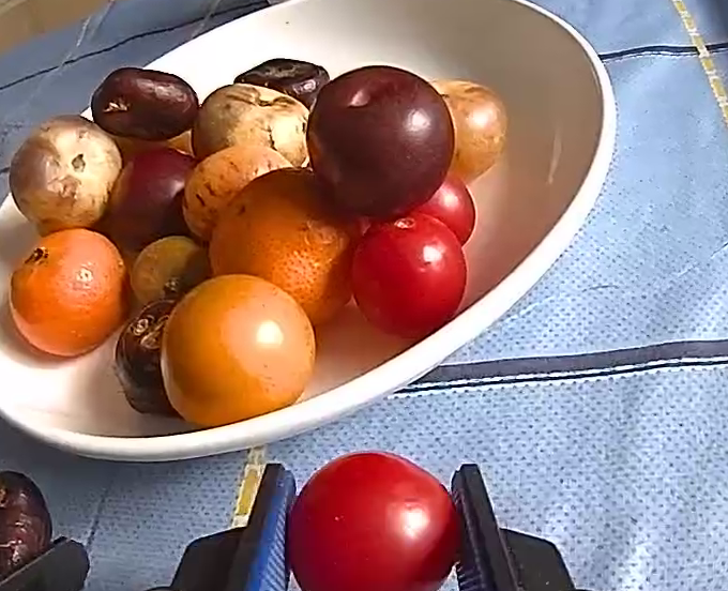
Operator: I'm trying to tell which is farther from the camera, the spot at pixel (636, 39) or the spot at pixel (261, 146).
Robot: spot at pixel (636, 39)
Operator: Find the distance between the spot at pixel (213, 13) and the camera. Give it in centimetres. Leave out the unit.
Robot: 45.7
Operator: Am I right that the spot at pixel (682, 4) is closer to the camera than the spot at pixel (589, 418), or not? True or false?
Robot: False.
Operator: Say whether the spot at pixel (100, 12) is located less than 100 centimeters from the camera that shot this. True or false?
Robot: True.
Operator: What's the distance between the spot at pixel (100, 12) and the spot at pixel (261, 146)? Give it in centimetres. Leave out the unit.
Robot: 45.4
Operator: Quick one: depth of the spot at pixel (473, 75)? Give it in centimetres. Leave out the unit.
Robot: 26.8
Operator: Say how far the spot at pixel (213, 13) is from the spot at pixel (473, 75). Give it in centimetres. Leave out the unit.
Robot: 27.5
